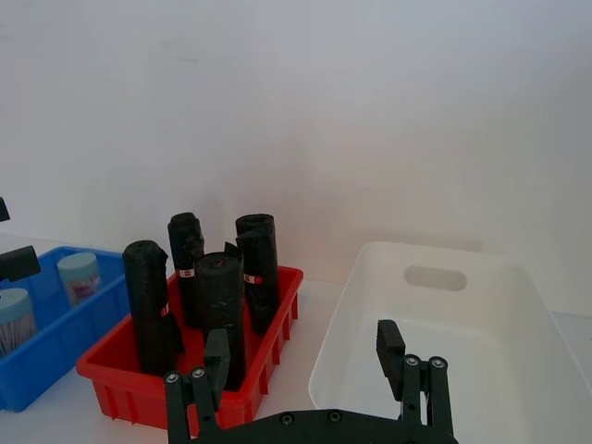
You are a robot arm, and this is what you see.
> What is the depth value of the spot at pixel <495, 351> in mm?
About 449 millimeters.
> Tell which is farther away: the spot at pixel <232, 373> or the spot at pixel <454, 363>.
The spot at pixel <454, 363>.
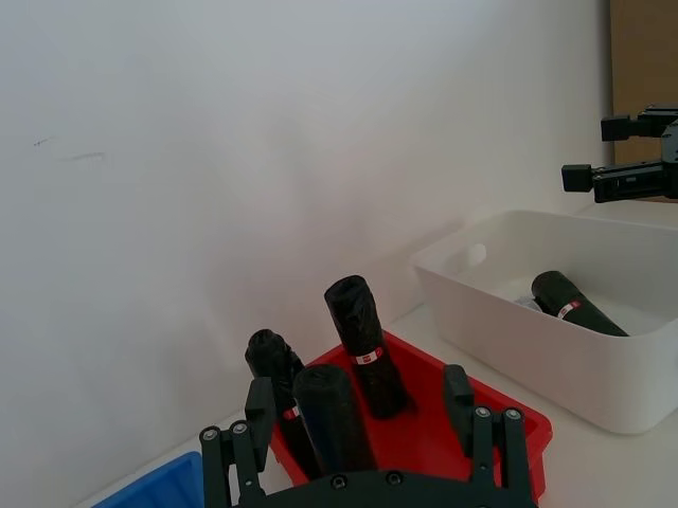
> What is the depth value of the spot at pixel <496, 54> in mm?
About 651 millimeters.
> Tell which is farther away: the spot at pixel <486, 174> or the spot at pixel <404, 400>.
The spot at pixel <486, 174>.
